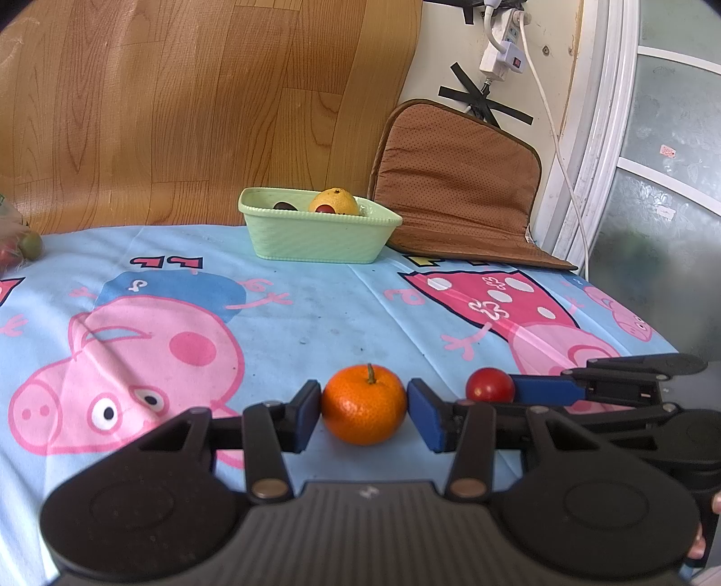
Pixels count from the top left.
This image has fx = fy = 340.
grip width for the orange tangerine: 4 cm.
dist the tomato @ (490, 385) to the yellow citrus @ (334, 201): 30 cm.
viewer distance to the brown cushion: 55 cm.
straight-line distance the cartoon tablecloth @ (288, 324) to the light green basket @ (315, 245): 12 cm.
the tomato/the yellow citrus farther from lens: The yellow citrus.
